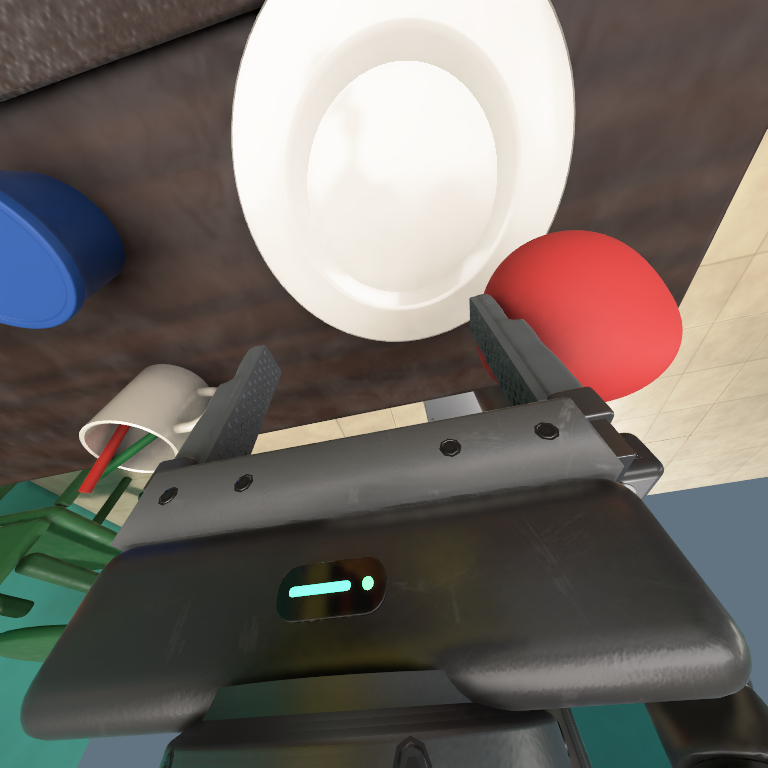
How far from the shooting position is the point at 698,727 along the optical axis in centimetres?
28.0

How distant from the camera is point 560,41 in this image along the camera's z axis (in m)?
0.177

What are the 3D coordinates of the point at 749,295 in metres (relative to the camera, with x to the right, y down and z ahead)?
(1.526, -0.370, 1.173)

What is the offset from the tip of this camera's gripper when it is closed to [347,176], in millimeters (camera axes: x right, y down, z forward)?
(-21, -141, 73)

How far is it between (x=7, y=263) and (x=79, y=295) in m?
0.038

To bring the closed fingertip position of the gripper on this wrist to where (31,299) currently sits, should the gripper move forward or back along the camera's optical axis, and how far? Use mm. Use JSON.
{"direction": "forward", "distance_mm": 54}

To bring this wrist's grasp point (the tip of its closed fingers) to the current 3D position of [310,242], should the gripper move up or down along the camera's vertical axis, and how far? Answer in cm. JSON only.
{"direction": "up", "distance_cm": 10.0}

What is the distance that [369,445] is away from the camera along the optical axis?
68mm

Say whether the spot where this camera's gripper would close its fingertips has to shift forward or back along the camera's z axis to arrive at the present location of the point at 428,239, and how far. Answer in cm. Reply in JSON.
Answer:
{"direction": "forward", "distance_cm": 10.6}

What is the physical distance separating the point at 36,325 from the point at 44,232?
0.263 ft

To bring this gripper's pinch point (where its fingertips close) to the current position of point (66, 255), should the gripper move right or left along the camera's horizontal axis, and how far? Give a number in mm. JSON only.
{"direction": "left", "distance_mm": 209}

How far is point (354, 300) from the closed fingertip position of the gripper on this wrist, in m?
0.143

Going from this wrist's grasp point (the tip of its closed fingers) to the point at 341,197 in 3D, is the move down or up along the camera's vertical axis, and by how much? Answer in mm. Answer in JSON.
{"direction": "up", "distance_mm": 130}

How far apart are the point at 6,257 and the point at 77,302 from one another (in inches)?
1.57

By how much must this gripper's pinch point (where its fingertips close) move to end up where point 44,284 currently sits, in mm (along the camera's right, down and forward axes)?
(-233, -45, 47)

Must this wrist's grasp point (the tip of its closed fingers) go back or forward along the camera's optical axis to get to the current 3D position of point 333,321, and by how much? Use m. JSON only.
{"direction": "forward", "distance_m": 0.140}

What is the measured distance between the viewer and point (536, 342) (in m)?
0.102

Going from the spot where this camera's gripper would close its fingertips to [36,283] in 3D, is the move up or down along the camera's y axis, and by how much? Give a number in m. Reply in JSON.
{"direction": "up", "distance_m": 0.046}

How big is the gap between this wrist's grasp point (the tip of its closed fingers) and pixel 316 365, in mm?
210

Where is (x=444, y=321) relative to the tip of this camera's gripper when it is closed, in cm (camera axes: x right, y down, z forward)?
(7.3, -4.1, 14.8)
